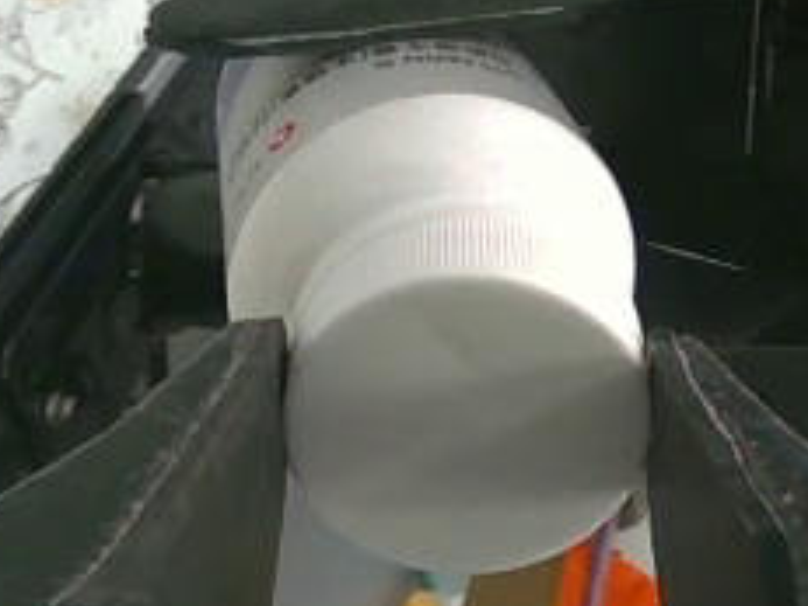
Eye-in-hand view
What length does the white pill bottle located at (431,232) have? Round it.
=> approx. 6 centimeters
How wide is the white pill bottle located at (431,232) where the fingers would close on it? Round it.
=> approx. 4 centimeters
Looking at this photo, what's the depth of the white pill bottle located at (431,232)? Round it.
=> approx. 14 centimeters
